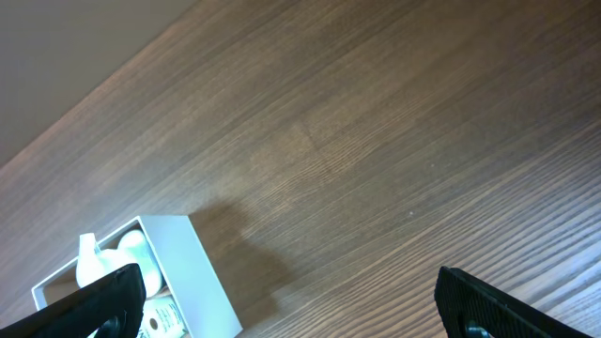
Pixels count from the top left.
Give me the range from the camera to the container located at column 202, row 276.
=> roughly 40.9 centimetres
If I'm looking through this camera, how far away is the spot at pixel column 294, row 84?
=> roughly 45.7 centimetres
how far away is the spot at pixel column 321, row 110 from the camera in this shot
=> roughly 44.1 centimetres
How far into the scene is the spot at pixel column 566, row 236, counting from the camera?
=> roughly 34.8 centimetres
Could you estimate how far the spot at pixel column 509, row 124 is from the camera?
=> roughly 38.0 centimetres
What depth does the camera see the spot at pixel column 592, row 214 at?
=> roughly 34.6 centimetres
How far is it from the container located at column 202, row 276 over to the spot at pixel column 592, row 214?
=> roughly 47.9 centimetres
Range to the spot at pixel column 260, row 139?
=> roughly 45.6 centimetres
